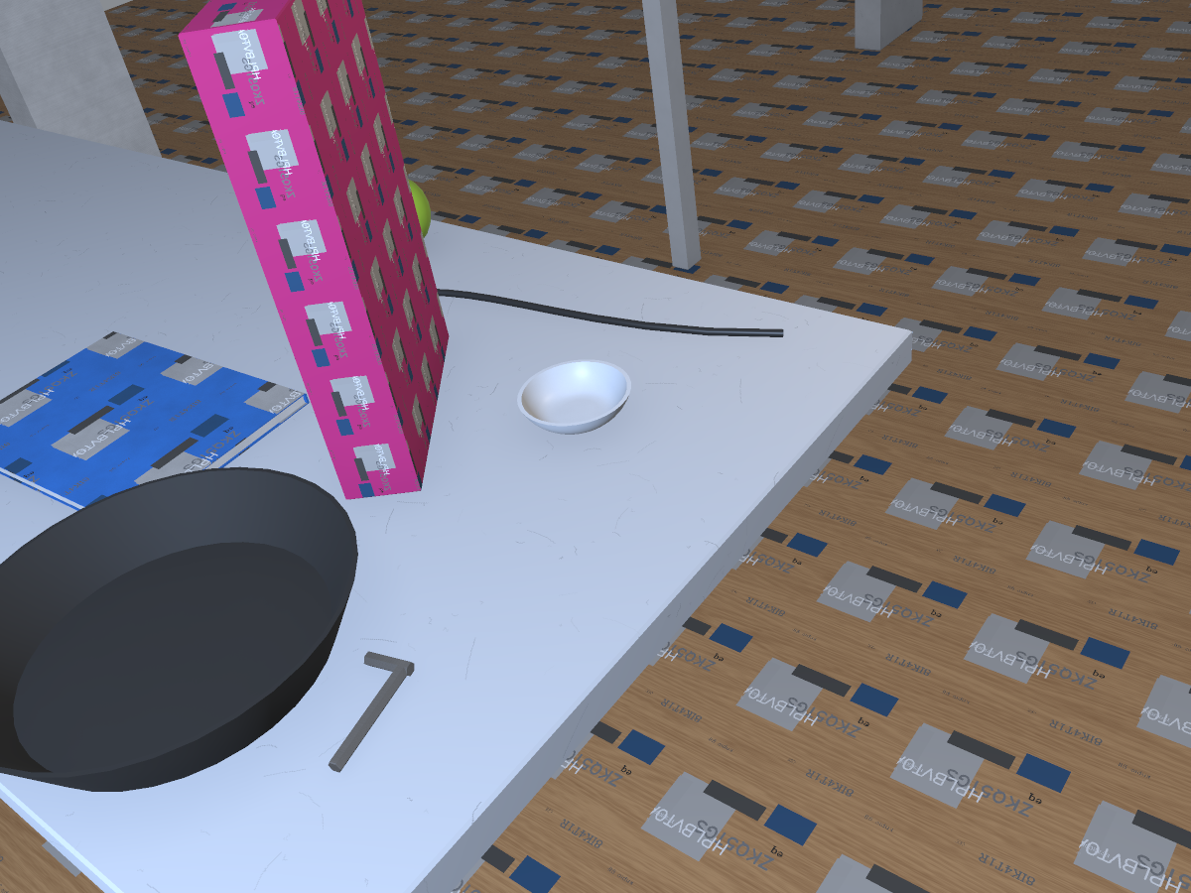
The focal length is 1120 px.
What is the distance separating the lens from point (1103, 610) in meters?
1.473

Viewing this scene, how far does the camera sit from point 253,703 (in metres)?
0.562

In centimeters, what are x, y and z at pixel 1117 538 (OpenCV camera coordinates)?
(73.0, 12.9, 157.3)

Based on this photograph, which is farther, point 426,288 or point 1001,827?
point 1001,827

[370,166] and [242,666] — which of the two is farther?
[370,166]

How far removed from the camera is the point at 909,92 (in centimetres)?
295.2

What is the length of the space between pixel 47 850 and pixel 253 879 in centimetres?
106.7

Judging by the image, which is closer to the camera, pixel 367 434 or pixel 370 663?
pixel 370 663

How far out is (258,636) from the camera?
660 mm

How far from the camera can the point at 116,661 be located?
66.0cm

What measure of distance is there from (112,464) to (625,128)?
7.960 ft

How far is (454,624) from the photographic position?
2.132 ft

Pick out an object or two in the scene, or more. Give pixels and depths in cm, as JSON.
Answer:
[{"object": "pan", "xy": [168, 626], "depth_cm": 67.8}]

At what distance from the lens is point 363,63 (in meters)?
0.739

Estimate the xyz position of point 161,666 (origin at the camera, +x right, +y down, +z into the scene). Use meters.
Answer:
(-0.252, 0.127, 0.651)

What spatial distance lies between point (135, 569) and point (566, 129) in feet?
8.408

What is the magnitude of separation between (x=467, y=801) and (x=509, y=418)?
0.322 meters

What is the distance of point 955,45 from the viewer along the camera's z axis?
3.179 metres
